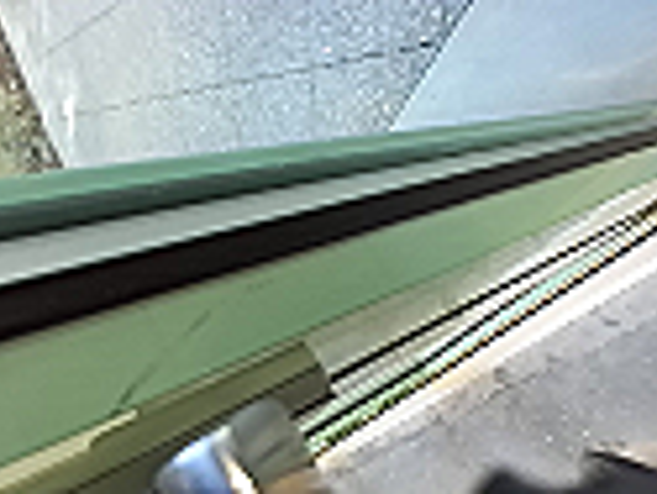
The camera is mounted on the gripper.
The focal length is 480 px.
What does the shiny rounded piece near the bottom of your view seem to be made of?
It looks like it's made of polished metal.
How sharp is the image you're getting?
It's blurry and low in resolution, so fine details are hard to make out.
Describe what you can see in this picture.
A long green frame with a black strip runs diagonally across the view, with a speckled grey paved surface above it, pale tracks and a grey surface below it, and a shiny rounded piece near the bottom.
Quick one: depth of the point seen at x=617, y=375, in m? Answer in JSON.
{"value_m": 0.99}
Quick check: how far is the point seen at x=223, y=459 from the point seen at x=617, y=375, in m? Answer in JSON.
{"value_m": 1.09}
